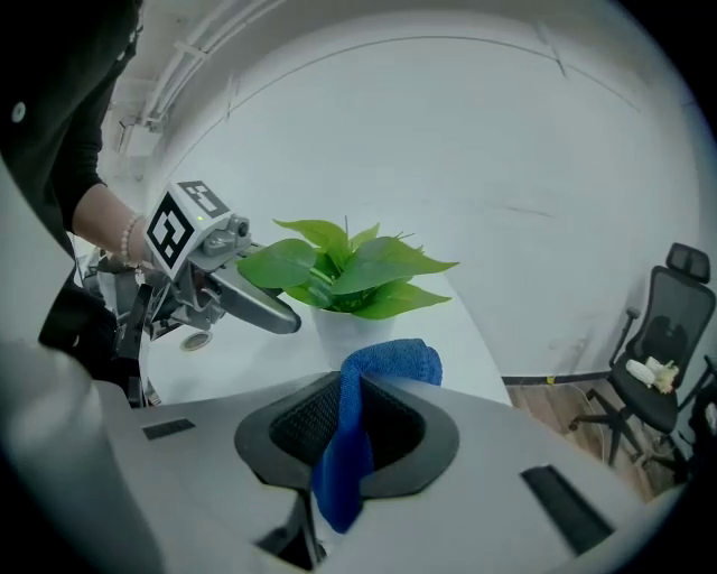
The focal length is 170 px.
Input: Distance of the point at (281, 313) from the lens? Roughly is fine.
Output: 15 cm
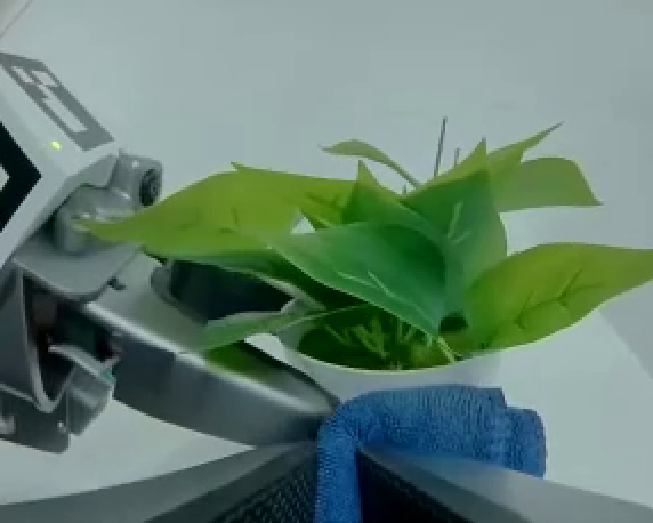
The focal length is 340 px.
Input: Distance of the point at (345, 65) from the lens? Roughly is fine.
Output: 82 cm
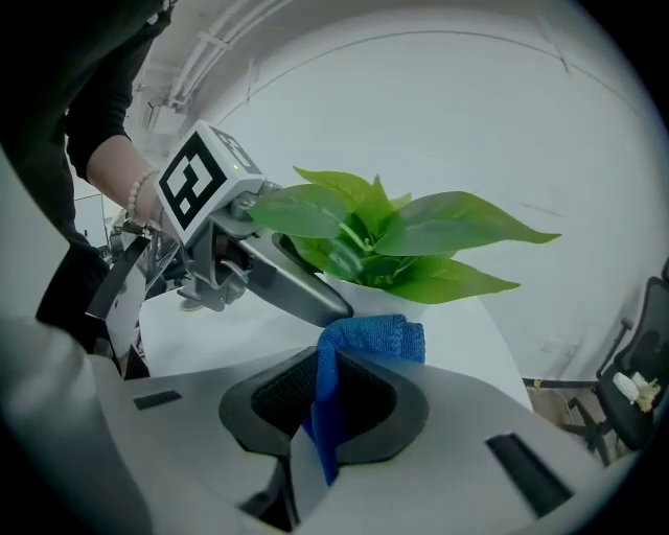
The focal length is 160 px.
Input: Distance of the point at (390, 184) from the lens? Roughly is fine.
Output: 71 cm
